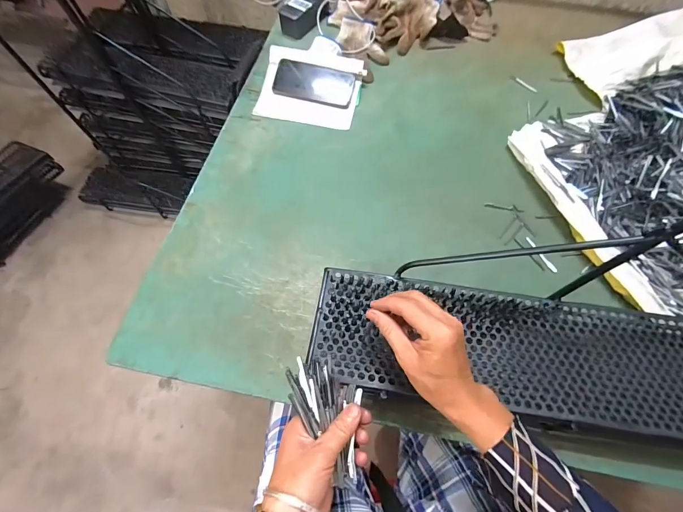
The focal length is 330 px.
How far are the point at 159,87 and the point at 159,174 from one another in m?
0.364

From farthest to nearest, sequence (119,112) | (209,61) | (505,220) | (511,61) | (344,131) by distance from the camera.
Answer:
(119,112) > (209,61) > (511,61) > (344,131) > (505,220)

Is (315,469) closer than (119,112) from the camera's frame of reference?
Yes

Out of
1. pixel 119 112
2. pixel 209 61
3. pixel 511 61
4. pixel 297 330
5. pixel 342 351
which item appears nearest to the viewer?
pixel 342 351

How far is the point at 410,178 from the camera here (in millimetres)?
597

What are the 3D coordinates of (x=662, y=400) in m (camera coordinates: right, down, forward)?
(0.373, 0.168, 0.387)

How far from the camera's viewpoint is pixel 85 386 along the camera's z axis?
39.83 inches

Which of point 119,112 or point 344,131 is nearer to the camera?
point 344,131

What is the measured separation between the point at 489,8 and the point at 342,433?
3.474ft

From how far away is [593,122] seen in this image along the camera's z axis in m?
0.660

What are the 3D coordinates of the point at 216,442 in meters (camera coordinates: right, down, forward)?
(-0.353, 0.529, 0.944)

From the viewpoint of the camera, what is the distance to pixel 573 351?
1.352ft

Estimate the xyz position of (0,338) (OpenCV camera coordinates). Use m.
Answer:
(-1.065, 0.259, 1.041)

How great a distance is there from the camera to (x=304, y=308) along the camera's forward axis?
0.489 metres

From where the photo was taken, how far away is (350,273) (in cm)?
44.2

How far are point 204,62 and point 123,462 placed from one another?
3.932ft

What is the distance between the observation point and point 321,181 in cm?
59.4

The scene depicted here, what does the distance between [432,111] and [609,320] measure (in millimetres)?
471

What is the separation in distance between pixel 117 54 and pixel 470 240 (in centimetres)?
103.3

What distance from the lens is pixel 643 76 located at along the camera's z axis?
705 mm

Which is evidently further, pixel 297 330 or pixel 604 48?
pixel 604 48

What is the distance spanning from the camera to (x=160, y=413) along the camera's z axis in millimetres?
983

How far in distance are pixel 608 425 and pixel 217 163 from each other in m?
0.672
